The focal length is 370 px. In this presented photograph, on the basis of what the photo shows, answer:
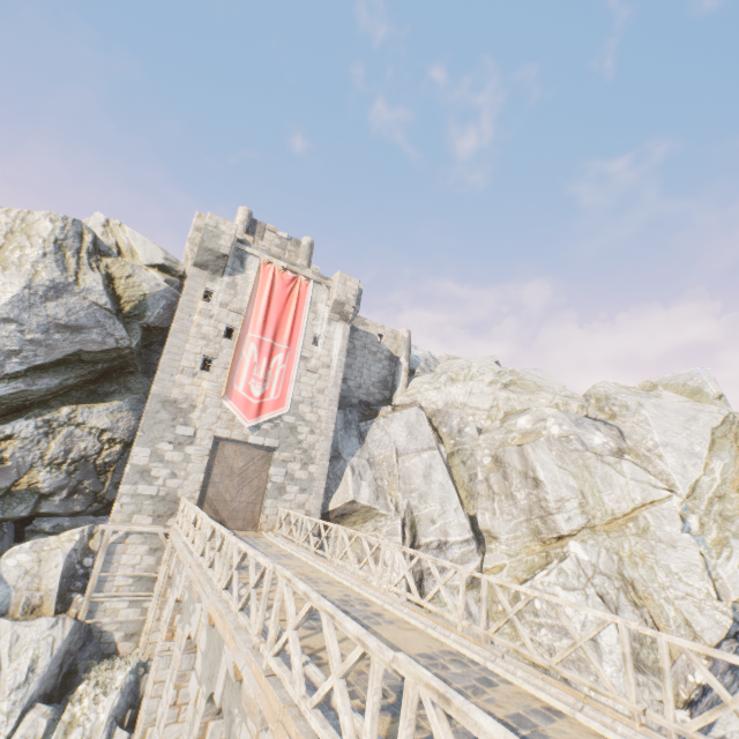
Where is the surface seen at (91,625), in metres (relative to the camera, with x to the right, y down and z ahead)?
(-10.23, 9.43, 13.62)

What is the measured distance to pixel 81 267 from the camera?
1666 centimetres

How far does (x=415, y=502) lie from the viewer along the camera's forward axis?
2077cm

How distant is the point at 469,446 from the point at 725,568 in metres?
12.4

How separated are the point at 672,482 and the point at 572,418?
18.8 feet

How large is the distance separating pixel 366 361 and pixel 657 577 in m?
18.8

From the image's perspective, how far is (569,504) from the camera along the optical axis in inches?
741

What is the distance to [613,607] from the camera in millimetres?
15570

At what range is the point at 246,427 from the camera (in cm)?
1798

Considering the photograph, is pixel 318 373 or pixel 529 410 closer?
pixel 318 373

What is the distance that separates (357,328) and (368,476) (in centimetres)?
1043

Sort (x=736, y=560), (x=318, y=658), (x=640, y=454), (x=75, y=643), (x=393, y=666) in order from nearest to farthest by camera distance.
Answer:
1. (x=393, y=666)
2. (x=318, y=658)
3. (x=75, y=643)
4. (x=736, y=560)
5. (x=640, y=454)

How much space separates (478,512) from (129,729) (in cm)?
1708

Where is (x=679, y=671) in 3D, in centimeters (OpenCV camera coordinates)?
(1160, 1130, 1383)

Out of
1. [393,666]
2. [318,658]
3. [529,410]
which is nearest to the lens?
[393,666]

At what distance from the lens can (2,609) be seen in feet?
40.9

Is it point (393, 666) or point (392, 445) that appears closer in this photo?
point (393, 666)

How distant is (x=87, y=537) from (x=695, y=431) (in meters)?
29.8

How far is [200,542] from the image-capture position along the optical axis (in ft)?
34.7

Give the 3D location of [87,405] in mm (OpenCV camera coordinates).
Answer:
(-12165, 1567, 15922)

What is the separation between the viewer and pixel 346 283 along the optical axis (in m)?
22.3

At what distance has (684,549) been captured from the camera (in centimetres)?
1606

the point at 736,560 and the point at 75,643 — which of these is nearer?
the point at 75,643
